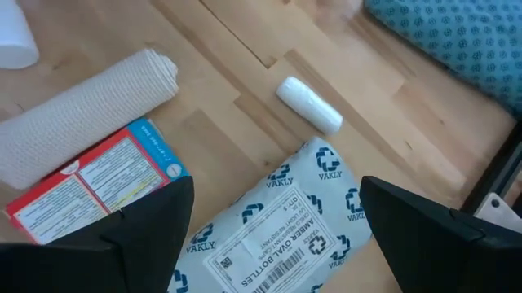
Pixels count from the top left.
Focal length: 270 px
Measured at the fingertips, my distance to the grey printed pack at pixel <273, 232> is 0.126 metres.
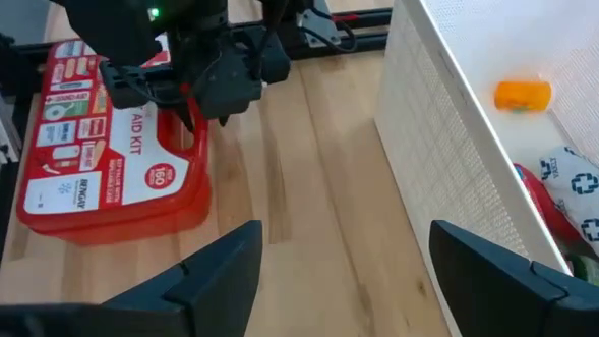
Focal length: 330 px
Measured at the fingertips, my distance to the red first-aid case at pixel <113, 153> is 0.311 metres.
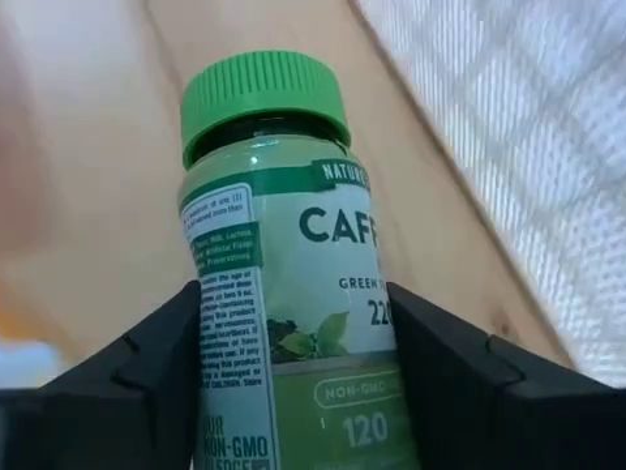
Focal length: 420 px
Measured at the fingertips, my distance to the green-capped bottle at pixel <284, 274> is 0.030 metres.
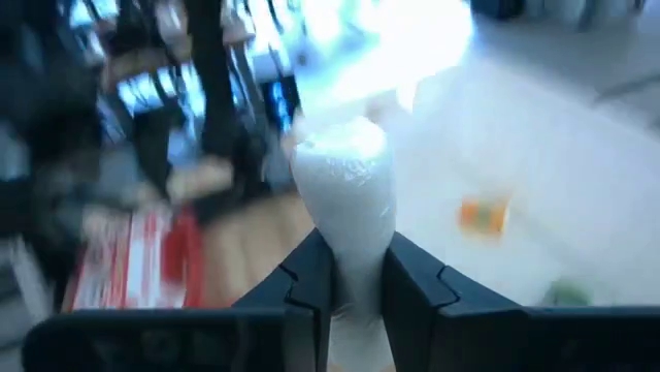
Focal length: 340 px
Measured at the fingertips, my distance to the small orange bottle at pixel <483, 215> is 0.443 metres.
